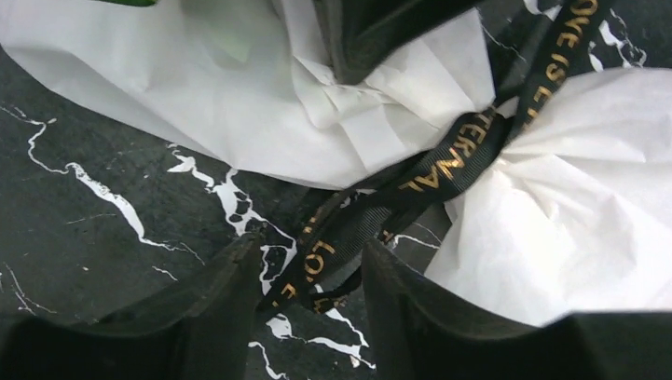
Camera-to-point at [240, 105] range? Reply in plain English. Measured from the camera, the point at [240, 105] is 16.7 cm away.
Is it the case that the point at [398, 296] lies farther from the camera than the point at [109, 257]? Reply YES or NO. NO
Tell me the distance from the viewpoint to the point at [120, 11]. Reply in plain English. Relative to the camera, the point at [120, 11] sits at a depth of 11.4 cm.
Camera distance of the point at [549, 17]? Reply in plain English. Seen from the camera, the point at [549, 17] lies at a depth of 21.3 cm.
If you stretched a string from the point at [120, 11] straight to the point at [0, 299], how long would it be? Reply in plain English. The real-world distance between the point at [120, 11] and the point at [0, 299] is approximately 16.5 cm.
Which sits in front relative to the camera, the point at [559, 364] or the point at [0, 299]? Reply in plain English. Of the point at [559, 364] and the point at [0, 299], nearest the camera position is the point at [559, 364].
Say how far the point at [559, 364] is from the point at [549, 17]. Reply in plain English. The Euclidean distance from the point at [559, 364] to the point at [549, 17] measures 22.4 cm.
